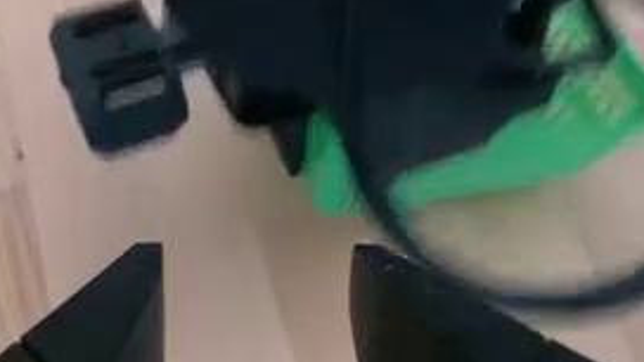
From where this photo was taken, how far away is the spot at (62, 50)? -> about 8.9 inches
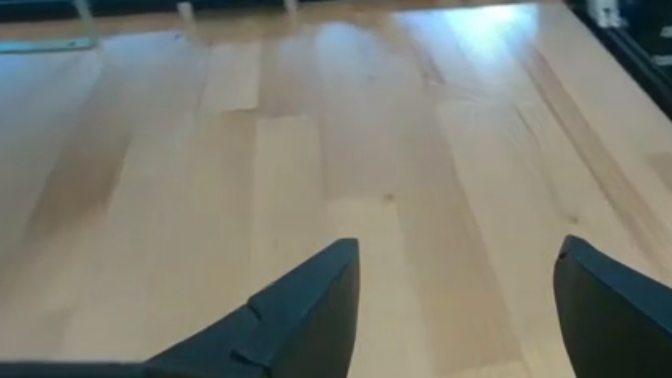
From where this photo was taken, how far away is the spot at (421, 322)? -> about 11.1 inches
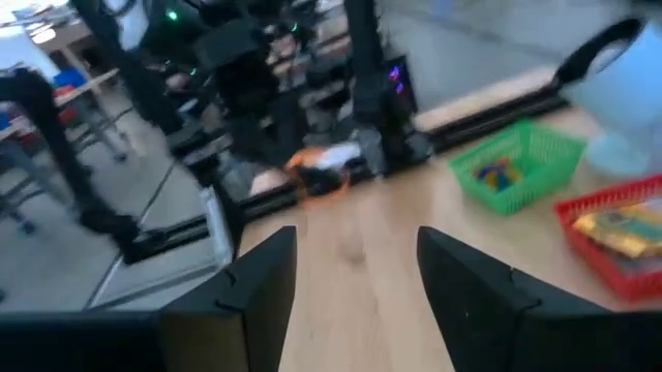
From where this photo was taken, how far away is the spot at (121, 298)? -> about 84.0 inches
